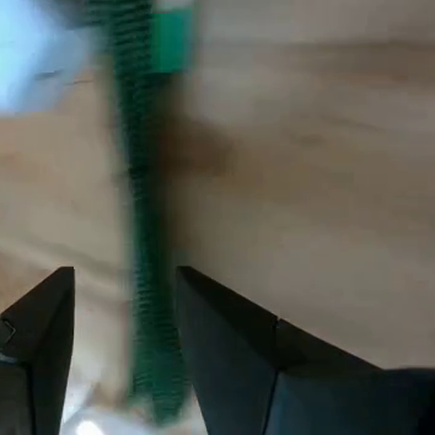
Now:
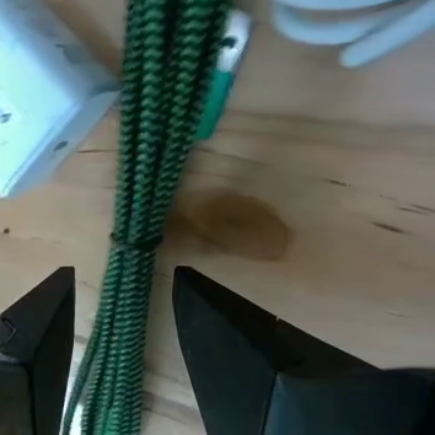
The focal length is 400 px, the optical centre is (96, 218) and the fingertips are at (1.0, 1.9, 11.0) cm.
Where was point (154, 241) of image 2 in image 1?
[143, 168]
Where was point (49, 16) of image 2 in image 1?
out of view
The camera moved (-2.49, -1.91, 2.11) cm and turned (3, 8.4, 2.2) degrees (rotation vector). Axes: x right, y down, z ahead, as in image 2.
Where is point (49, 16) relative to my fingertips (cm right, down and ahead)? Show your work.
Match in image 1: out of view, so can't triangulate
Depth by eye ≈ 9.8 cm
Right of the camera = (x - centre x) · depth / focal length = (49 - 96) · 9.8 / 400 = -1.2 cm
Down from the camera = (y - centre y) · depth / focal length = (16 - 218) · 9.8 / 400 = -4.9 cm
Offset = (right, down, depth) - fingertips = (-1.2, -4.9, 9.8) - (1.0, 1.9, 11.0) = (-2.2, -6.8, -1.2) cm
Between the fingers? no
